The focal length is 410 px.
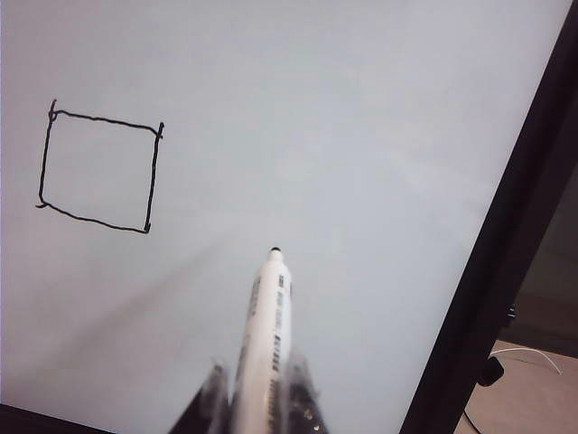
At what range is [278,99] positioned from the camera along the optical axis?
286mm

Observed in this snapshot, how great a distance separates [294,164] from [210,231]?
0.085 meters

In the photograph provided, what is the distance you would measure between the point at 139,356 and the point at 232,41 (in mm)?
272

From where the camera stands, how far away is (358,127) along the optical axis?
0.937ft

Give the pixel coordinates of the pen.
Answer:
(265, 344)

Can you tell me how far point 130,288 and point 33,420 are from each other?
0.185 metres

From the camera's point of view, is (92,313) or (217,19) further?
(92,313)

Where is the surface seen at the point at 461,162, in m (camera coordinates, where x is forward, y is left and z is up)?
(0.285, -0.116, 0.037)

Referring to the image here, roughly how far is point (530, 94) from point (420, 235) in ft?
0.383

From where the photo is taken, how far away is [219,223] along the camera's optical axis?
0.318m

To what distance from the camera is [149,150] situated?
1.008ft

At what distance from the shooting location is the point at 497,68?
0.872 ft

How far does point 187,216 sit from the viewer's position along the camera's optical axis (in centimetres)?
31.9

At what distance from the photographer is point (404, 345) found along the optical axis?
0.332m

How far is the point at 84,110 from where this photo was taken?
0.304m

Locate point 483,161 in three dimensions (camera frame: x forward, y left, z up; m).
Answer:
(0.284, -0.130, 0.037)

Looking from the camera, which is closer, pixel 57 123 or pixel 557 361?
pixel 57 123
